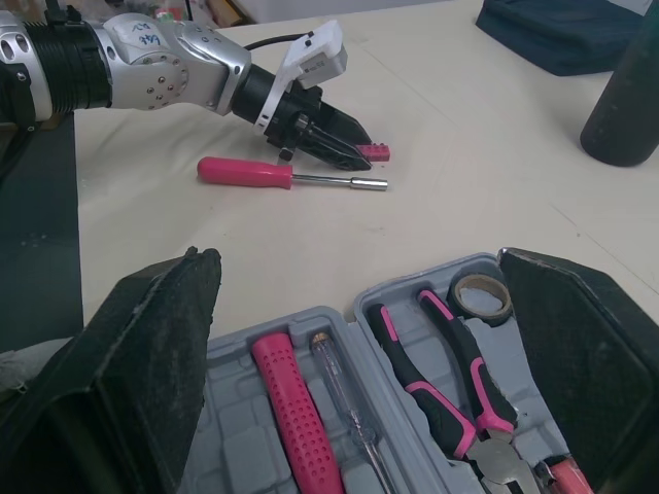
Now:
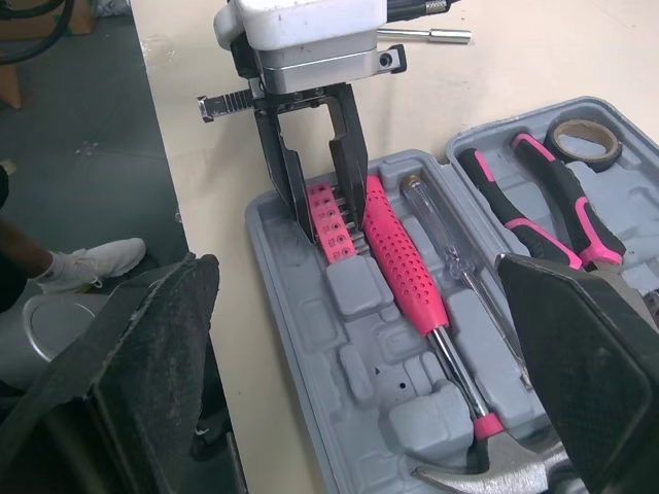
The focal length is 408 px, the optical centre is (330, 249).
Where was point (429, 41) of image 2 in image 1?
[351, 187]
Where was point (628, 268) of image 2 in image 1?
[522, 432]
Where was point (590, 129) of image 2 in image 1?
[488, 283]
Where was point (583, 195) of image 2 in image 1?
[479, 355]
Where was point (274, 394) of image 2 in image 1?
out of view
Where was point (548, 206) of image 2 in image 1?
[449, 362]
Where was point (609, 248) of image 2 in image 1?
[499, 416]
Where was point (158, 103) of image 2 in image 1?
[82, 243]
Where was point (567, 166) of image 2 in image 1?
[466, 323]
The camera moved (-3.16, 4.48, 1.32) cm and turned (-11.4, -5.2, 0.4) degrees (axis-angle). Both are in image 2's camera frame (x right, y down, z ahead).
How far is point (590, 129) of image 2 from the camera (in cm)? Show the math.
Match in image 1: (488, 283)
Lens distortion: small
Without the rotation = (488, 283) rotated by (11.4, 5.2, -0.4) degrees = (533, 200)
Parallax in y = 200 - 129 = 71 px
Pixels from centre = 200 - 249 = -49 px
Depth = (focal length * move down - pixels from centre * move ahead) / parallax = (408 * 4.48 - (-49) * 1.32) / 71 = (1827.84 - (-64.68)) / 71 = 1892.52 / 71 = 26.7 cm
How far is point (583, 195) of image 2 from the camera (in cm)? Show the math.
Match in image 1: (479, 355)
Lens distortion: small
Without the rotation = (479, 355) rotated by (11.4, 5.2, -0.4) degrees = (518, 273)
Parallax in y = 273 - 195 = 78 px
Pixels from centre = 273 - 249 = 24 px
Depth = (focal length * move down - pixels from centre * move ahead) / parallax = (408 * 4.48 - 24 * 1.32) / 78 = (1827.84 - 31.68) / 78 = 1796.16 / 78 = 23.0 cm
